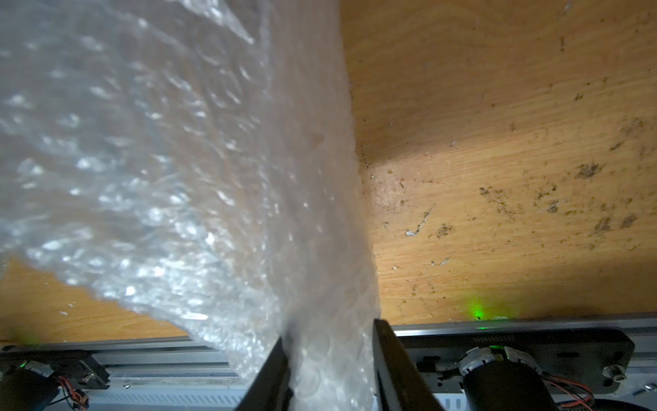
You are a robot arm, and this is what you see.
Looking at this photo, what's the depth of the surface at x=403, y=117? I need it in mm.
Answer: 145mm
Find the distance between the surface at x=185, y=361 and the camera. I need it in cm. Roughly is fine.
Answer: 30cm
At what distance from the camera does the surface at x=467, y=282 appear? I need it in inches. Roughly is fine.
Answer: 7in
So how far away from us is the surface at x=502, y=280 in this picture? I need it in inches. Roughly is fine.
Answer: 7in
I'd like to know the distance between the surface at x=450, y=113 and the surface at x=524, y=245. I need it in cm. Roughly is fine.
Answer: 11cm
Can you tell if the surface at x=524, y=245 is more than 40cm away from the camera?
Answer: no
